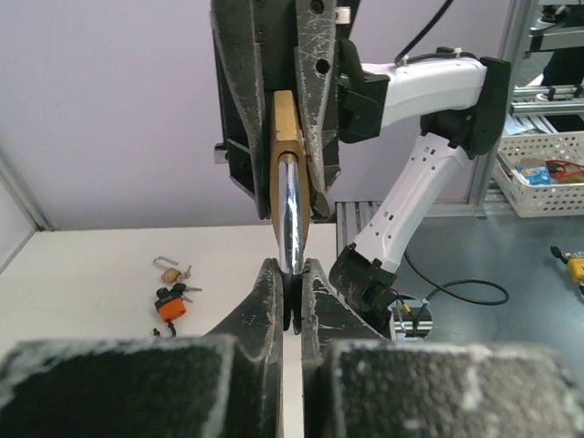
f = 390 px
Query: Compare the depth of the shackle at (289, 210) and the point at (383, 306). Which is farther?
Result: The point at (383, 306).
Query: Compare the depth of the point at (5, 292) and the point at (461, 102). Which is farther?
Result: The point at (5, 292).
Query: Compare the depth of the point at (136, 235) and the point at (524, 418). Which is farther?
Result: The point at (136, 235).
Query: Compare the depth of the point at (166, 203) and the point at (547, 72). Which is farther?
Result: The point at (547, 72).
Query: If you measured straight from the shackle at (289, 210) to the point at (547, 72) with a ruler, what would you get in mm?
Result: Approx. 1377 millimetres.
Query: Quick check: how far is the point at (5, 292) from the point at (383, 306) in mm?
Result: Approx. 742 millimetres.
